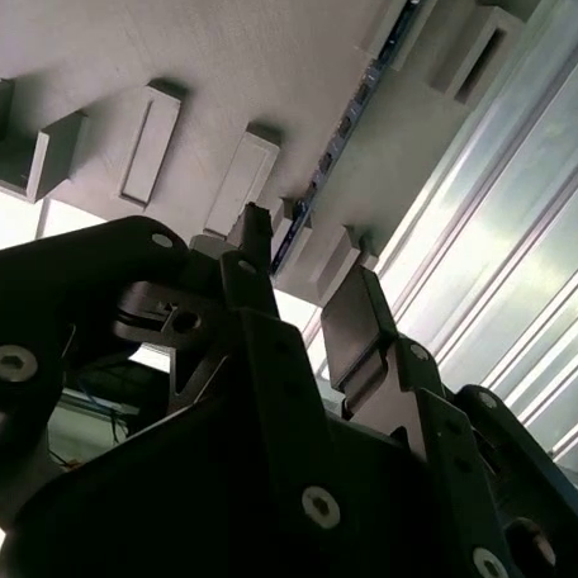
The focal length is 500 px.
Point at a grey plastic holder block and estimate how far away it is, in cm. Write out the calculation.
Position in the image: (160, 113)
Opposite edges: (135, 202), (163, 93)
Apparent span = √((163 - 135)² + (202 - 93)²) = 113 px
Physical span ≈ 5.3 cm
Depth = focal length × physical span / apparent span = 500 × 5.3 / 113 = 23.5 cm
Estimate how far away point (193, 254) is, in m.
0.113
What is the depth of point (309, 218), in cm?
24.0
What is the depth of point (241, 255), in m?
0.121
